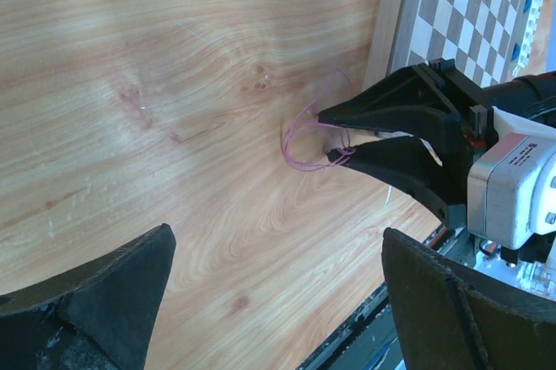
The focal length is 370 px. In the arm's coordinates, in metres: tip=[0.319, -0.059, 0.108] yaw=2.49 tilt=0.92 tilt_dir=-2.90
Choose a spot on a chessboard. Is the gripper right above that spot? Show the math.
Chessboard: at (460, 22)
Spot straight below the gripper: (169, 190)
Offset right in the image ≈ 0.315 m
Offset up in the image ≈ 0.143 m
Image right, in the arm's axes = (cos(yaw), sin(yaw)) = (cos(2.49), sin(2.49)) = (-0.795, 0.606)
Image up, in the arm's axes = (-sin(yaw), cos(yaw)) = (-0.606, -0.795)
Move = offset right × image right + offset up × image up = 0.315 × (-0.795, 0.606) + 0.143 × (-0.606, -0.795) = (-0.337, 0.077) m
Target = tip + move = (0.319, -0.059) + (-0.337, 0.077) = (-0.018, 0.018) m
Distance to move = √((-0.337)² + 0.077²) = 0.346 m
Lined up (within 0.02 m)? 0.346 ≥ 0.02, so no
